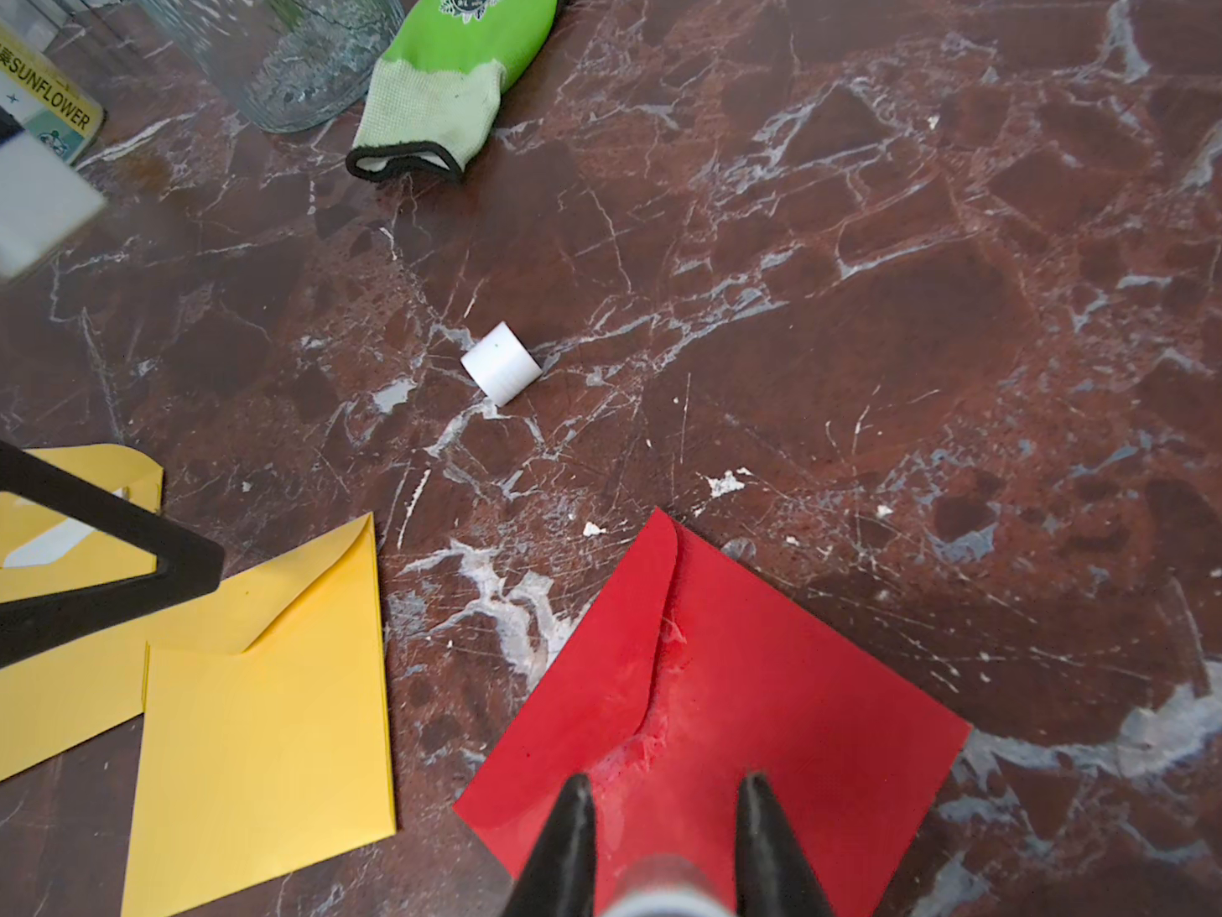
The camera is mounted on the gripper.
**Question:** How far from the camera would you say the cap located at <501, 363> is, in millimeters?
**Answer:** It's 218 millimeters away.

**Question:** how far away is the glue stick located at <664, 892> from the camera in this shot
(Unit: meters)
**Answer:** Its depth is about 0.07 meters.

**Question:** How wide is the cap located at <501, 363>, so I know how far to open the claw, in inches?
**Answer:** It's about 1 inch across.

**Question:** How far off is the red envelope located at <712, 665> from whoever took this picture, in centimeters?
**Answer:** 17 centimeters or so.

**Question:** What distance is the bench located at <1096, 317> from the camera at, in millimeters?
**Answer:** 186 millimeters, roughly.

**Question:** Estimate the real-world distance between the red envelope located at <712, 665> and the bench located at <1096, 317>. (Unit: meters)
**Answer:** Roughly 0.16 meters.

